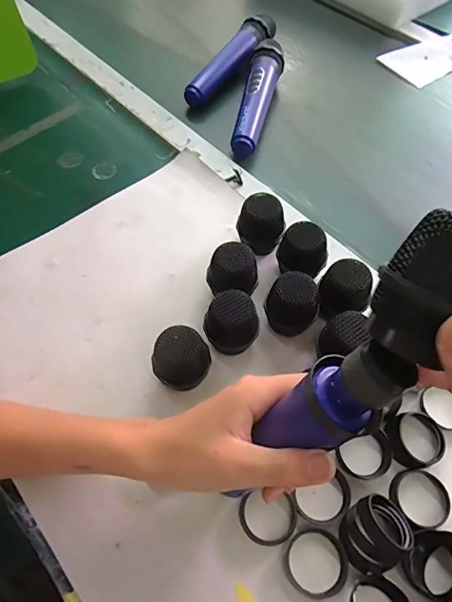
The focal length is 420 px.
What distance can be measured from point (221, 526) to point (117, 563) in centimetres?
8.0

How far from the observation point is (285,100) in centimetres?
59.5

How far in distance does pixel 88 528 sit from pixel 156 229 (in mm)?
292

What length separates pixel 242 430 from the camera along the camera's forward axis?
0.832 ft

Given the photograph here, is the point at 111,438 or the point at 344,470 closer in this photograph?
the point at 111,438

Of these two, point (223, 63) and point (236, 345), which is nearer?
point (236, 345)

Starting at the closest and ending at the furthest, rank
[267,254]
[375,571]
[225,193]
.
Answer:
[375,571] → [267,254] → [225,193]

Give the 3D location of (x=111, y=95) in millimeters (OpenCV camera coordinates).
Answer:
(-158, -284, 580)

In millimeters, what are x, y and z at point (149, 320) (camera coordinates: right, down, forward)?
(-75, 19, 412)

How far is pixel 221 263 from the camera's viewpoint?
375mm

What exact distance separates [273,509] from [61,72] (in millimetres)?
638

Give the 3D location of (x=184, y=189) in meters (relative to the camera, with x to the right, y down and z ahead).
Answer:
(-0.049, -0.130, 0.491)

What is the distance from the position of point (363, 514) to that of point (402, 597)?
56mm

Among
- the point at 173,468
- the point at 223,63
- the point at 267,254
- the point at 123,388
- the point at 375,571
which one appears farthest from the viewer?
the point at 223,63

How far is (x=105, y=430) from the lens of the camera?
283 millimetres

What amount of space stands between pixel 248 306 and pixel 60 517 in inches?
8.73

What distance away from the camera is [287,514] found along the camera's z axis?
0.317 m

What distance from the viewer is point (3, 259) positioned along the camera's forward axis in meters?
0.438

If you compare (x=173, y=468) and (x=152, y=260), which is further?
(x=152, y=260)

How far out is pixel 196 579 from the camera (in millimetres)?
303

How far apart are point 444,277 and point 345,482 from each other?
0.226 meters

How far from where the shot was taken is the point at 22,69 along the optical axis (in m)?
0.587

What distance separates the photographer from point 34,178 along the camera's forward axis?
506 mm
